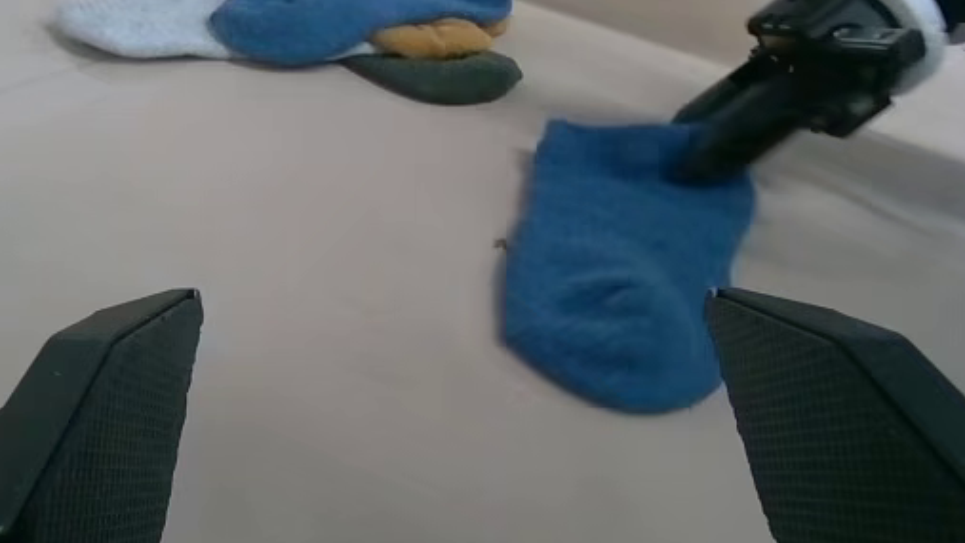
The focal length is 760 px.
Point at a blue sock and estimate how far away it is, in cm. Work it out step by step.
Pixel: (619, 250)
Edge pixels: (512, 239), (728, 283)
Apparent size = sqrt((728 - 512)**2 + (283 - 239)**2) = 220 px
Real size ~ 7.7 cm
Distance from the camera = focal length * real size / apparent size = 760 * 7.7 / 220 = 26.6 cm
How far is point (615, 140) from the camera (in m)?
0.309
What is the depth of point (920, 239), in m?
0.310
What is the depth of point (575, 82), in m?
0.397
